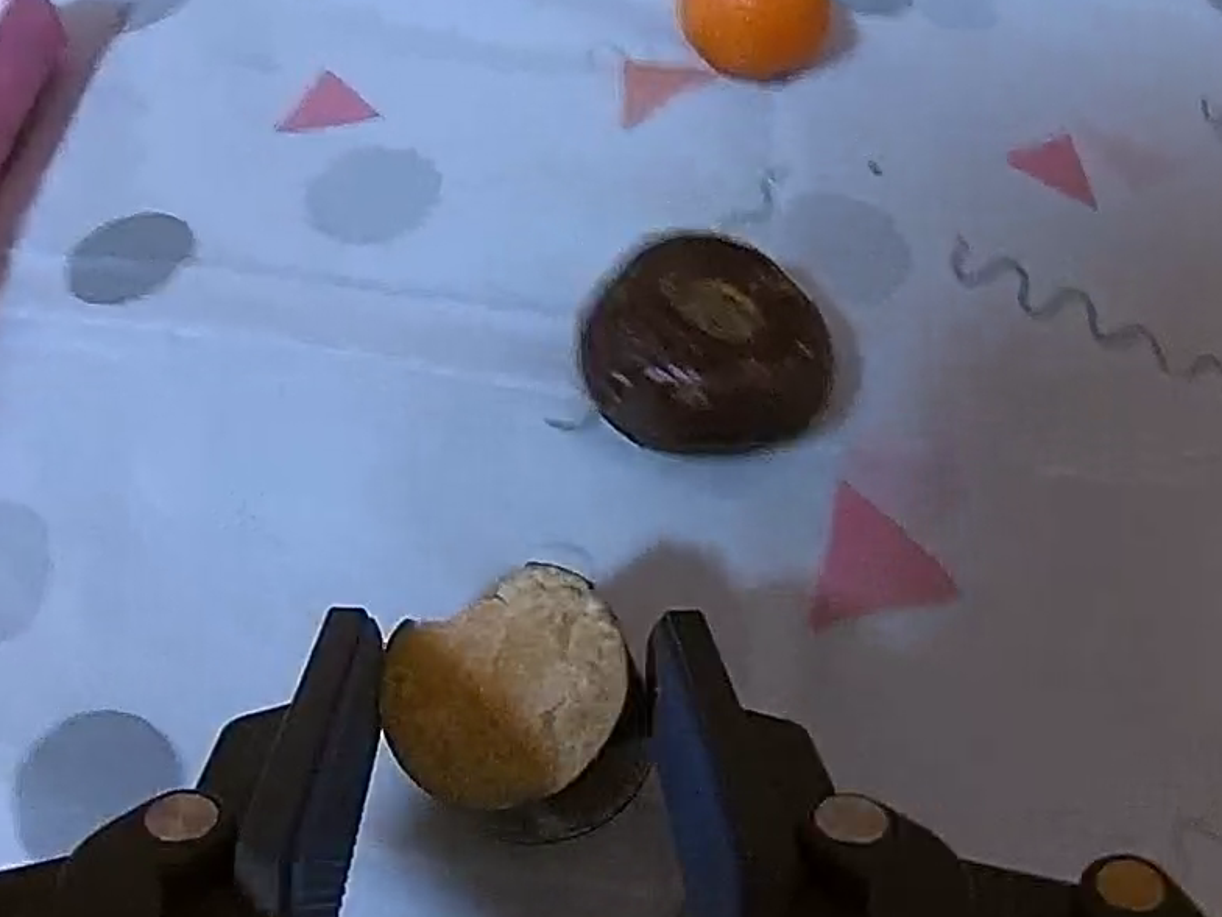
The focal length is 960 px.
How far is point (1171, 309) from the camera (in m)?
0.176
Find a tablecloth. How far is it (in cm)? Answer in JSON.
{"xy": [1158, 540], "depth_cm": 14.5}
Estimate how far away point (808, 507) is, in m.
0.157
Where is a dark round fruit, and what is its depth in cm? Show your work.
Location: (709, 345)
Opposite edges: (575, 344), (833, 344)
Apparent size = 833 − 575 = 258 px
True size ≈ 4.4 cm
Depth = focal length × true size / apparent size = 960 × 4.4 / 258 = 16.4 cm
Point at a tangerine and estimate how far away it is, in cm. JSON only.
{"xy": [753, 5], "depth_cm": 21.3}
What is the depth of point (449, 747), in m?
0.113
